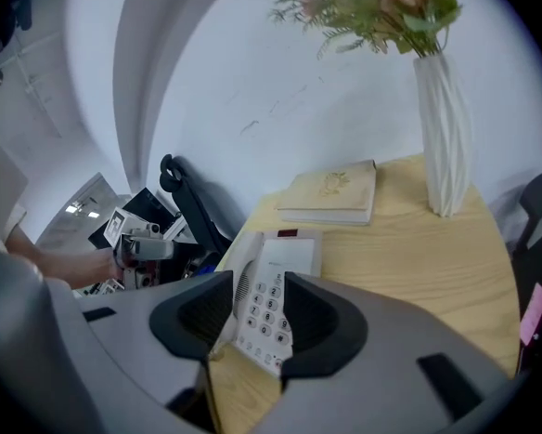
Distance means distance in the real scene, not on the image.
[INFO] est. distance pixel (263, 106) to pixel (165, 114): 51.2 cm
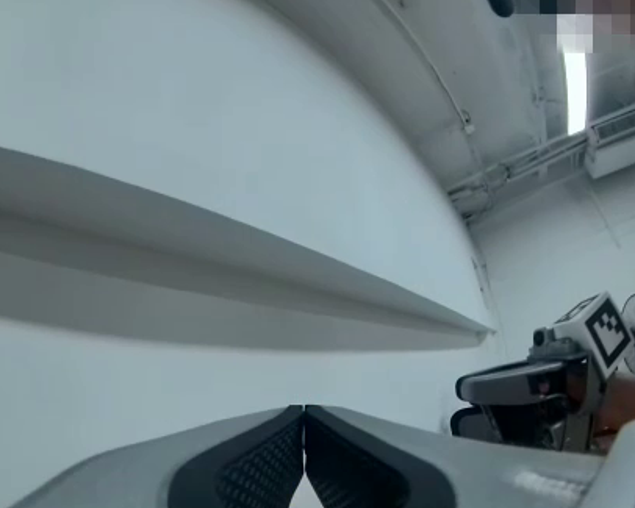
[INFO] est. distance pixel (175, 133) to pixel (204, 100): 12.9 cm
